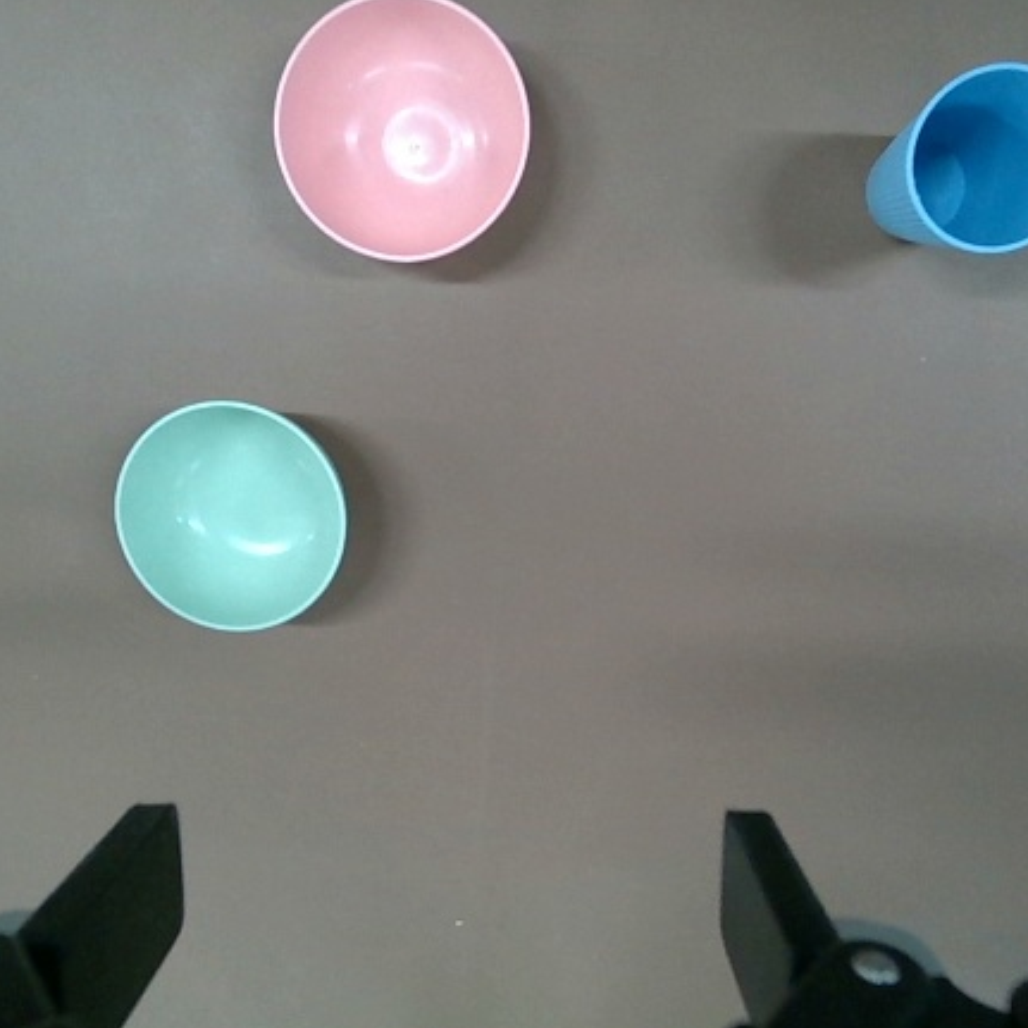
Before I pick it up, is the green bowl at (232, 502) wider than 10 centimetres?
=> Yes
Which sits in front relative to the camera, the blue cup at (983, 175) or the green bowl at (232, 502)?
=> blue cup
